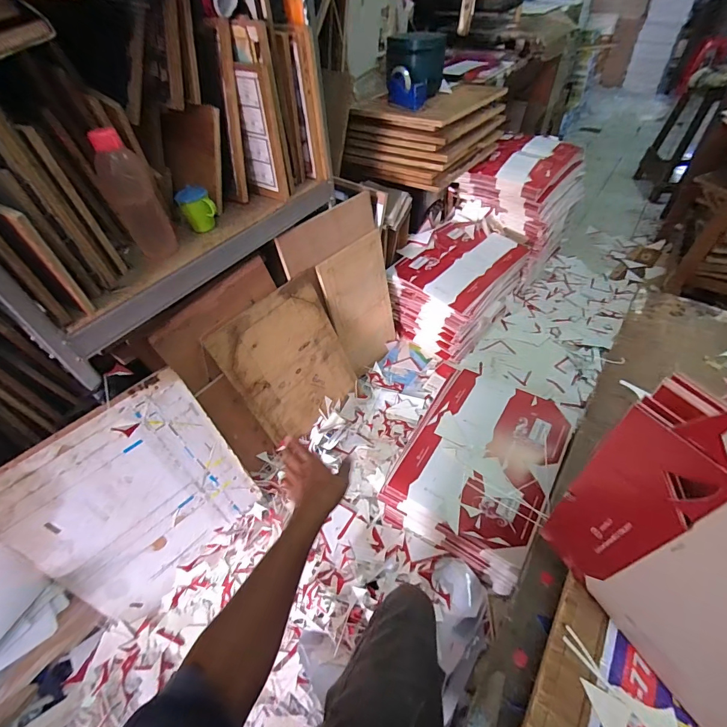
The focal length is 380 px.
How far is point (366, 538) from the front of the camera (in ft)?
3.759

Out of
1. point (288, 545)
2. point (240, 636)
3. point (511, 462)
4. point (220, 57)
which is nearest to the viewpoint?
point (240, 636)

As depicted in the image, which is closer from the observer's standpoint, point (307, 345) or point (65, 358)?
point (65, 358)

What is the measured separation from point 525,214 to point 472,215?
0.830 feet

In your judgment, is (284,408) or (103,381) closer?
(103,381)

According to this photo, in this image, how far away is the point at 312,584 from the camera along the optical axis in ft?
3.497

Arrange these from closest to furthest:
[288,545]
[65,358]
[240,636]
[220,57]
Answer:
[240,636] → [288,545] → [65,358] → [220,57]

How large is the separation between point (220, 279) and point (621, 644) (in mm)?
1104

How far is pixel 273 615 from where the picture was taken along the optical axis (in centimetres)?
43.8

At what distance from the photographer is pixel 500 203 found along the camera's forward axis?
5.650ft

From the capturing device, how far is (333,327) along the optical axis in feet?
4.532

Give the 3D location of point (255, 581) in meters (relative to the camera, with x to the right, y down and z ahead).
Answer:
(-0.131, 0.263, 0.454)

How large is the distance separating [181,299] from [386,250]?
0.852 meters

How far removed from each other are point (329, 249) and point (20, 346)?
0.878m

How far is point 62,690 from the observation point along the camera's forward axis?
975mm

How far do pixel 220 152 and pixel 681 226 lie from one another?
2338mm

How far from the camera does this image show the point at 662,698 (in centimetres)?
34.7

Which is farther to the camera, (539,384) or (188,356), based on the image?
(539,384)

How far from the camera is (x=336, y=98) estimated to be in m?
1.327

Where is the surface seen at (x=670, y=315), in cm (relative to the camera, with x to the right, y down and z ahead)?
(61.2, -9.7, 75.3)

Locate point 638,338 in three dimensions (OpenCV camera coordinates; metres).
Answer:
(0.521, -0.047, 0.713)

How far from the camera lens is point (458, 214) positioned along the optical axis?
1864 mm

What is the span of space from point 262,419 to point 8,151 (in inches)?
33.54
